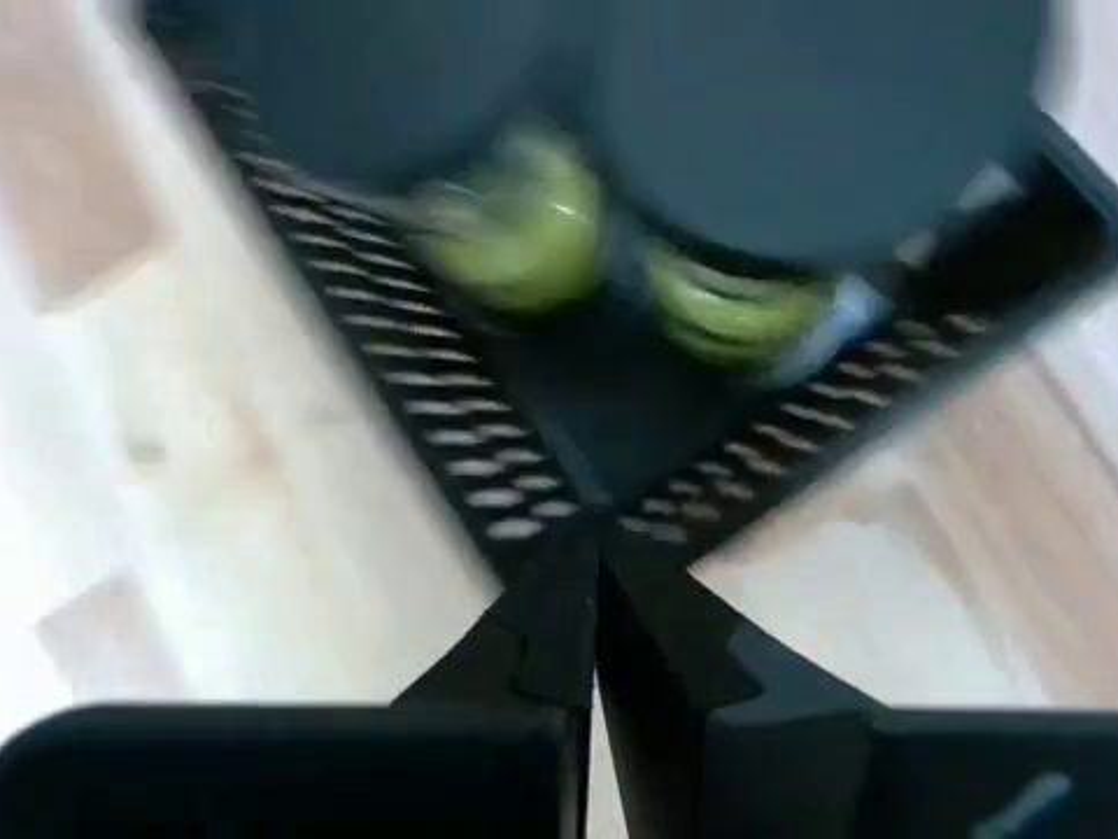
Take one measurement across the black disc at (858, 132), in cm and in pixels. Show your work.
Actual size ≈ 4.1 cm
Opposite edges: (599, 132), (1025, 132)
Size in the image = 1025 − 599 = 426 px
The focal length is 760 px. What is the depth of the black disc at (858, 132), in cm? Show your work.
Depth = focal length × actual size ÷ size in the image = 760 × 4.1 ÷ 426 = 7.3 cm
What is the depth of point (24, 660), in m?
0.21
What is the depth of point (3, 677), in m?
0.21
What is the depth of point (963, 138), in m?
0.07
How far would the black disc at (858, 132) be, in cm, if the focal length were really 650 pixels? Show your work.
Depth = focal length × actual size ÷ size in the image = 650 × 4.1 ÷ 426 = 6.3 cm
